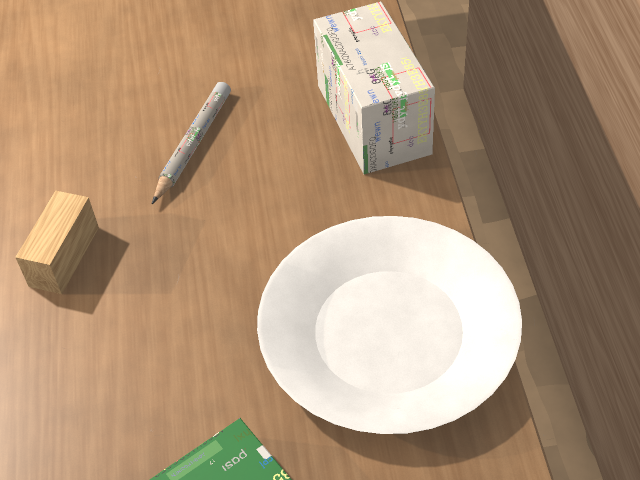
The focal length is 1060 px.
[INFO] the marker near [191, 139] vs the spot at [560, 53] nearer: marker near [191, 139]
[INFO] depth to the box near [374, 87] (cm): 83.1
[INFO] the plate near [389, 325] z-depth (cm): 77.7
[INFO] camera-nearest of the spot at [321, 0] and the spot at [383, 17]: spot at [383, 17]
